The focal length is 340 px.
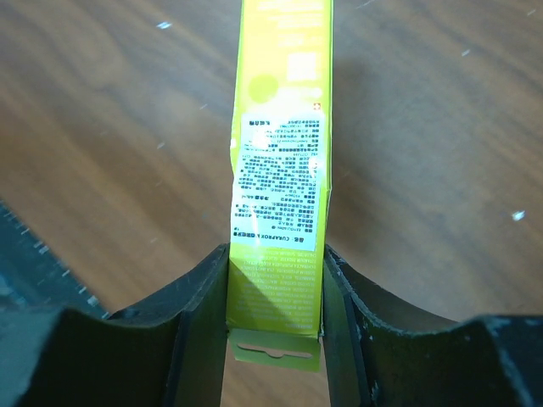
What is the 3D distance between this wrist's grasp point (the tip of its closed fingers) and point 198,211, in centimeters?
13.0

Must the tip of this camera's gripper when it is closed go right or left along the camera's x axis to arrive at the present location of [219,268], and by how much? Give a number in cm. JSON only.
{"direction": "left", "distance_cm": 1.8}

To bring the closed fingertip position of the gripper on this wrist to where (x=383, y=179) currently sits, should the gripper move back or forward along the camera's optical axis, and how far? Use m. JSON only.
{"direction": "forward", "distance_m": 0.073}

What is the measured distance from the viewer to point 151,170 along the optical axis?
0.879ft

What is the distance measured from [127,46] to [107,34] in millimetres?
21

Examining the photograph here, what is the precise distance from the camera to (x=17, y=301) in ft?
1.070

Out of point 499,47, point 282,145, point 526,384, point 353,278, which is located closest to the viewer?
point 526,384

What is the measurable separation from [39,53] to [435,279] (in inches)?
14.17

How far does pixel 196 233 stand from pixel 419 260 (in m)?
0.167

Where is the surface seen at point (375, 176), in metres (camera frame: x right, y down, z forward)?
(0.065, -0.021, 0.224)

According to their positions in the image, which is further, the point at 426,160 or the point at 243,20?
the point at 426,160

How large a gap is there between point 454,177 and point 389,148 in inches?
1.76

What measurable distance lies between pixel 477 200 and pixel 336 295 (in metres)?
0.165

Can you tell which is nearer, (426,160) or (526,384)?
(526,384)

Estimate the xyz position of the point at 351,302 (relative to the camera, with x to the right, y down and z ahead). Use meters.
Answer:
(0.018, 0.023, 0.080)

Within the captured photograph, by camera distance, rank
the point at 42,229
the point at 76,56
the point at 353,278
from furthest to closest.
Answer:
1. the point at 42,229
2. the point at 76,56
3. the point at 353,278

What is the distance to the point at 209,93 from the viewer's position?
9.64 inches

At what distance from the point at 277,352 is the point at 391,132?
0.511ft

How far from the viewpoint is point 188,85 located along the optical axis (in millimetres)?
248

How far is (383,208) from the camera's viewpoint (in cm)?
22.5

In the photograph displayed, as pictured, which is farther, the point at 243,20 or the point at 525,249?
the point at 525,249

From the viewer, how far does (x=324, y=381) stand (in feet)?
0.844

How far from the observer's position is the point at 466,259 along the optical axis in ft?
0.711

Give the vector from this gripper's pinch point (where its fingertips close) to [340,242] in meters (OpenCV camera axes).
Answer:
(0.046, 0.006, 0.088)

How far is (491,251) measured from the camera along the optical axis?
21.2 centimetres

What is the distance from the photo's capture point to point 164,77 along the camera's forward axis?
0.252 meters

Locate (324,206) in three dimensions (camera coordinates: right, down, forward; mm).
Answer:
(17, -1, 124)
